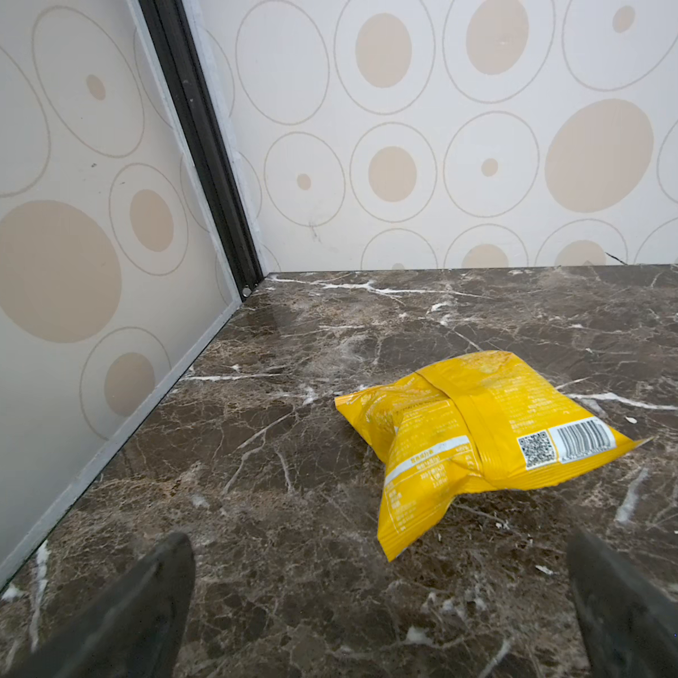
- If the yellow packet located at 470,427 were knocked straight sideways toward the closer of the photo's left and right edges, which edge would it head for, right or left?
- Right
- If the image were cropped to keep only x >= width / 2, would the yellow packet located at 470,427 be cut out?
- No
